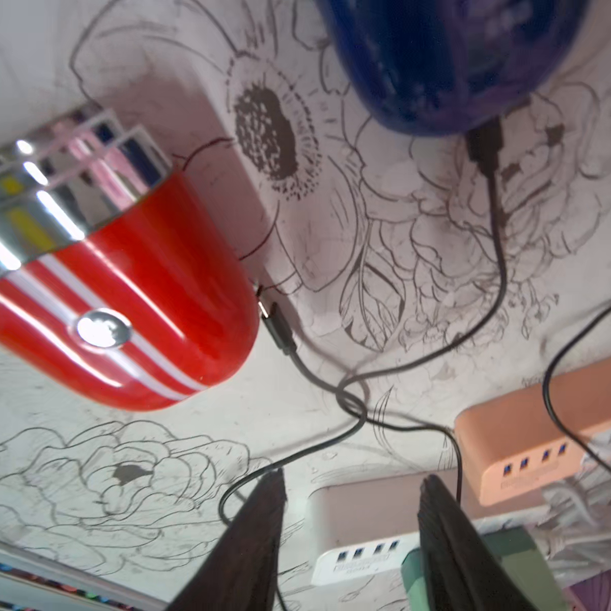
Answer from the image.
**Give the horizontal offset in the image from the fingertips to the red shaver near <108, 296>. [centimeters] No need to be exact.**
left 5

